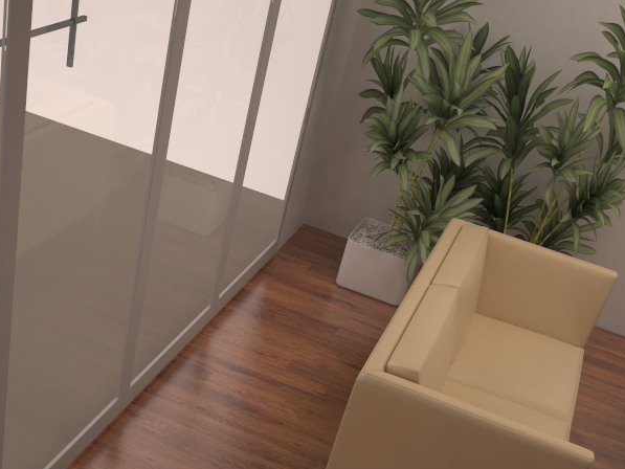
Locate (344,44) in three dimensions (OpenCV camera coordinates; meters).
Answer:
(0.18, -1.12, 5.81)

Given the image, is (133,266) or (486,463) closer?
(486,463)

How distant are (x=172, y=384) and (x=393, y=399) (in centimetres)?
141

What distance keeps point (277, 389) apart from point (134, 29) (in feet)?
6.93

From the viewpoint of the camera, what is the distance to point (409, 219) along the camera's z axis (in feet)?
18.4

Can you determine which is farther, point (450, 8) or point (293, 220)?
point (293, 220)

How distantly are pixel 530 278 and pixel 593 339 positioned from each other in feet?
4.19

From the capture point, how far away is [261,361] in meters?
4.75

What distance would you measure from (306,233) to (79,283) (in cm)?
317

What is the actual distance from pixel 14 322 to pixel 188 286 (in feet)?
5.34

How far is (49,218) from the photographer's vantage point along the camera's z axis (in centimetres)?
286

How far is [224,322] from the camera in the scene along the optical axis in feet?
16.4

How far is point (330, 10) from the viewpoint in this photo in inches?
205

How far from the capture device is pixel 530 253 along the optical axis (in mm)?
4807

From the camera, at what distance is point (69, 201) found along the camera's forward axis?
116 inches

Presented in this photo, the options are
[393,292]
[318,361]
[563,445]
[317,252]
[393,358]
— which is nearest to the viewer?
[563,445]

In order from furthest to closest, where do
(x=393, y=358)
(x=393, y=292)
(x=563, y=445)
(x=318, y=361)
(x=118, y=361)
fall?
(x=393, y=292) > (x=318, y=361) > (x=118, y=361) > (x=393, y=358) > (x=563, y=445)

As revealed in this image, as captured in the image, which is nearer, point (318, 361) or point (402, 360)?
point (402, 360)

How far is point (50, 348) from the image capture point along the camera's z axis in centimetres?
315

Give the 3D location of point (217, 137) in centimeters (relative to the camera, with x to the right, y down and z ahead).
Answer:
(-42, -42, 413)

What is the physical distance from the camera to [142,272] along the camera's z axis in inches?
148

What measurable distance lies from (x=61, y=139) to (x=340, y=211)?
144 inches

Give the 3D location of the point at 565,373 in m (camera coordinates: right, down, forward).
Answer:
(1.20, 0.66, 4.49)
